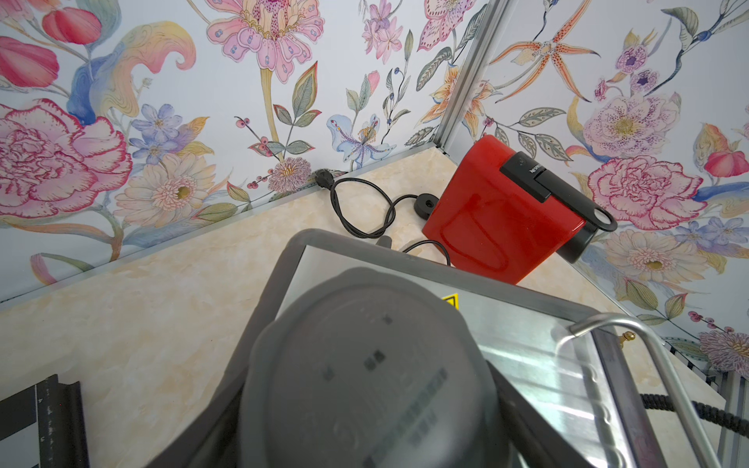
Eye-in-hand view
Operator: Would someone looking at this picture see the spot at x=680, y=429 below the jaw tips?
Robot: yes
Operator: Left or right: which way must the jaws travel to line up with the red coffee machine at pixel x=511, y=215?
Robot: right
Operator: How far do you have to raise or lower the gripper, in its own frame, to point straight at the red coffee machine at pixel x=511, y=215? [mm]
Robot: 70 down
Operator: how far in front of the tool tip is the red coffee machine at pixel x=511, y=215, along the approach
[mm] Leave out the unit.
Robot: 289
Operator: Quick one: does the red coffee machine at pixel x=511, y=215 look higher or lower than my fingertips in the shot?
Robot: higher
